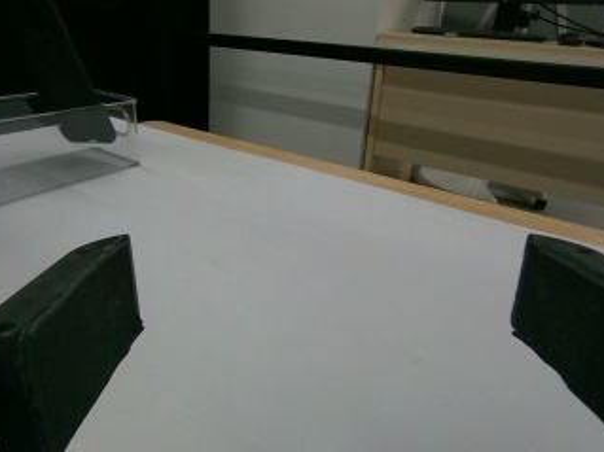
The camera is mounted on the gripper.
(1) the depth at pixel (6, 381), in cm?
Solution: approx. 5.6 centimeters
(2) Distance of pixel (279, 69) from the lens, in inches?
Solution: approx. 63.5 inches
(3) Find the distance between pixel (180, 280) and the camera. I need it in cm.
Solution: approx. 27.3 centimeters
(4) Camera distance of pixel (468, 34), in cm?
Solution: approx. 142.2 centimeters
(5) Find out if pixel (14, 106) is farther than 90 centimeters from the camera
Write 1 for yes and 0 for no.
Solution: 0
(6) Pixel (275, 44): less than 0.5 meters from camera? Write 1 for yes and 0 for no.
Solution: 0
